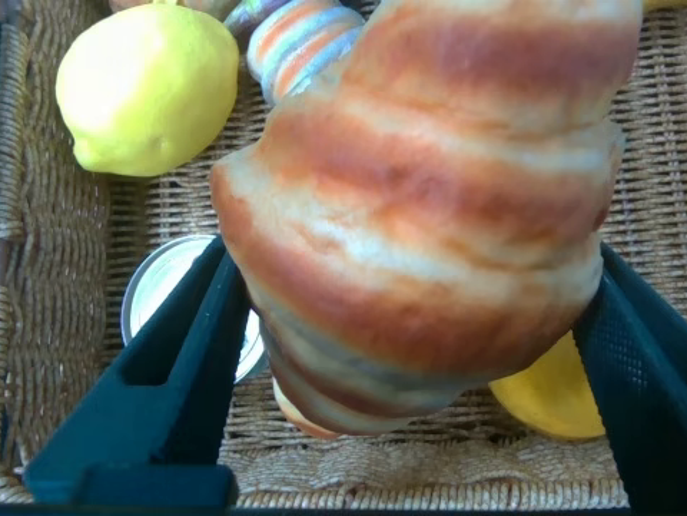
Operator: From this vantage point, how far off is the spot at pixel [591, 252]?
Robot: 9.0 centimetres
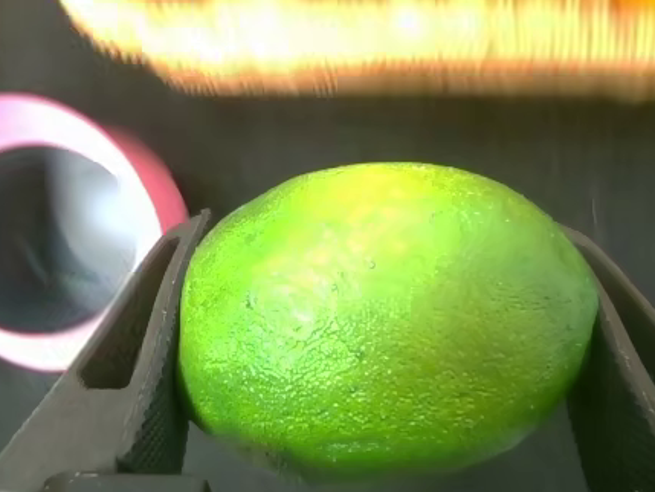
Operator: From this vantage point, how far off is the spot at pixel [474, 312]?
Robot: 7.8 centimetres
